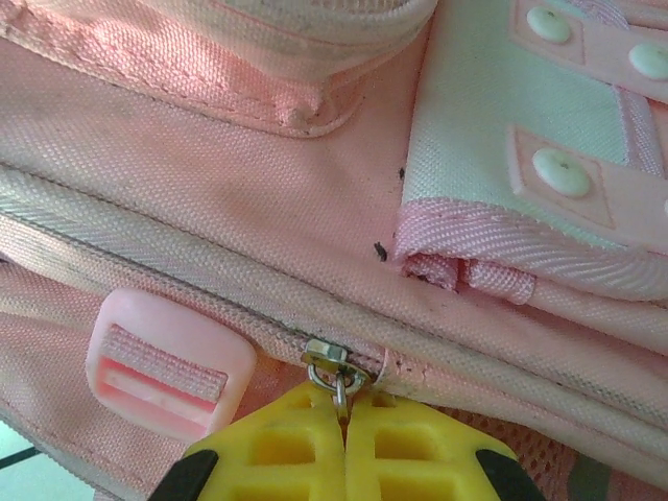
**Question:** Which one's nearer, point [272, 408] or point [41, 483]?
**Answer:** Point [272, 408].

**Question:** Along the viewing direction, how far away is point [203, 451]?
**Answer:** 64 mm.

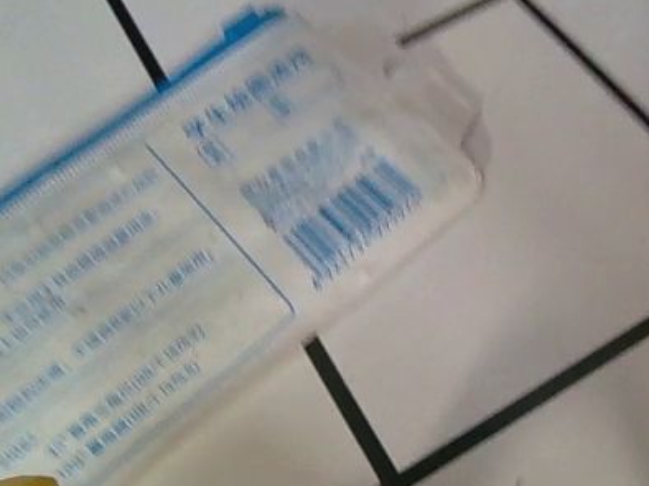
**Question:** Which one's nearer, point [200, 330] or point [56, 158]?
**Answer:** Point [200, 330].

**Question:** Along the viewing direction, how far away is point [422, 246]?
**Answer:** 150 mm.

